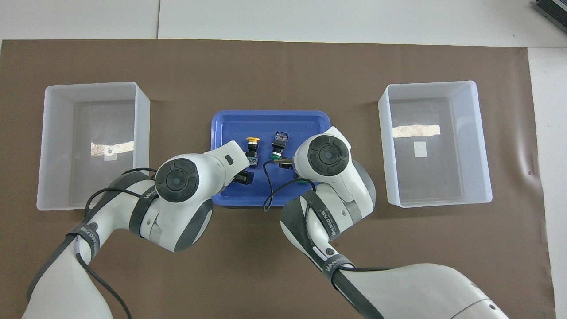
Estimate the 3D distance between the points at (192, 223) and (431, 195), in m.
0.669
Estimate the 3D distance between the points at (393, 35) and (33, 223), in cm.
118.3
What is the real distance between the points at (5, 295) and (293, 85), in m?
0.977
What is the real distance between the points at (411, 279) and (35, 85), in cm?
111.1
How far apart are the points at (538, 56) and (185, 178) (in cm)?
109.5
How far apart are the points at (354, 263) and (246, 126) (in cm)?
49.6
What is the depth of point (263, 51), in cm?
92.6
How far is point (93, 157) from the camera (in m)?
0.868
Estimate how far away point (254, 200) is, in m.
0.842
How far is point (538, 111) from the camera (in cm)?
90.0
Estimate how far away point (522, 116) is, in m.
0.896
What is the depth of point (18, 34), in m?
0.935
